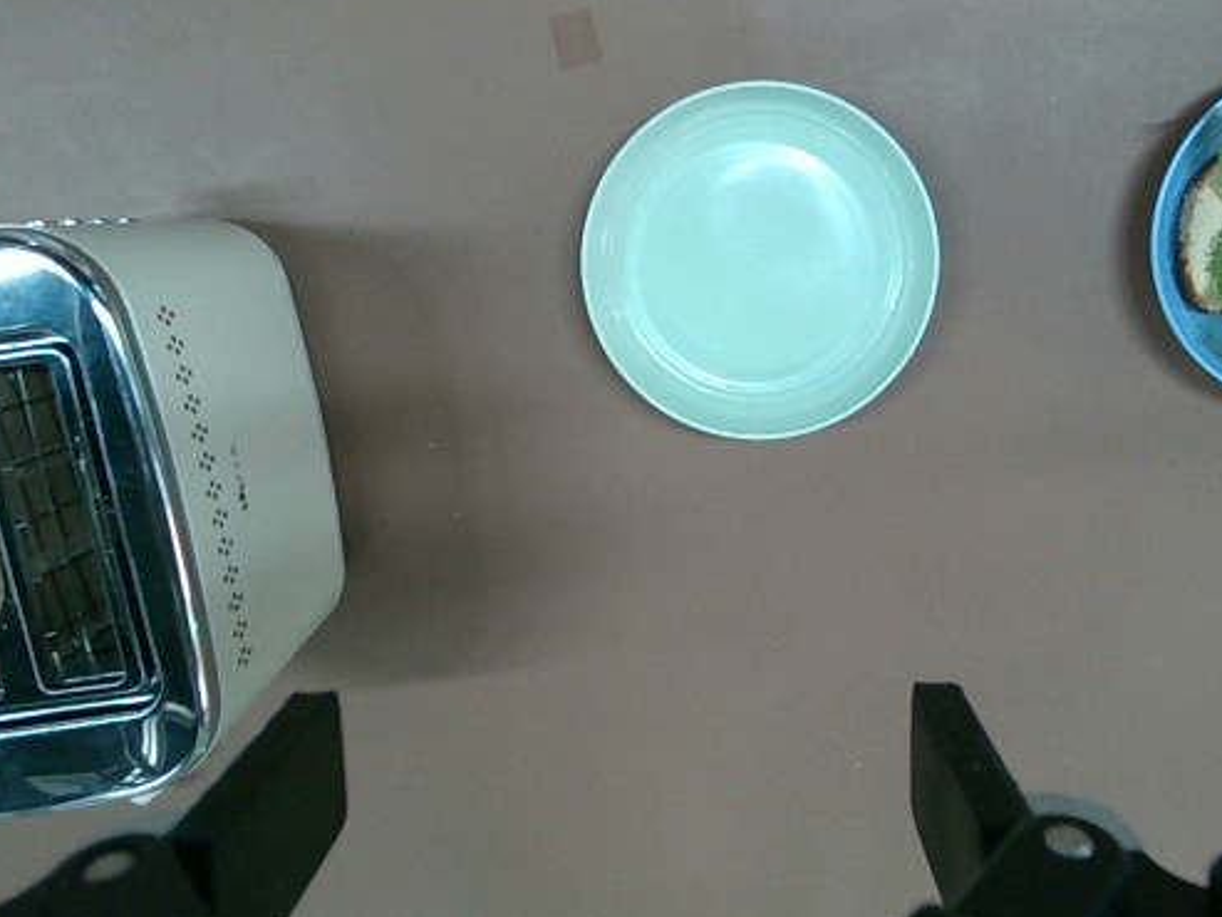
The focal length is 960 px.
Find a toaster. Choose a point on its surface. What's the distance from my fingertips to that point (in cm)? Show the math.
Where the fingertips would meet: pixel (634, 708), depth: about 16.4 cm
Toaster: pixel (241, 459), depth: about 45.0 cm
Ahead = object depth - fingertip depth = 45.0 - 16.4 = 28.6 cm
Right of the fingertips: about -20.3 cm
Down from the fingertips: about -0.8 cm
Total distance = sqrt(ahead^2 + right^2 + down^2) = sqrt(28.6^2 + (-20.3)^2 + (-0.8)^2) = 35.1 cm
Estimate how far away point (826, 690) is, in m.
0.597
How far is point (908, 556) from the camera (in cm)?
58.4
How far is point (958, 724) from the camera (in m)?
0.132
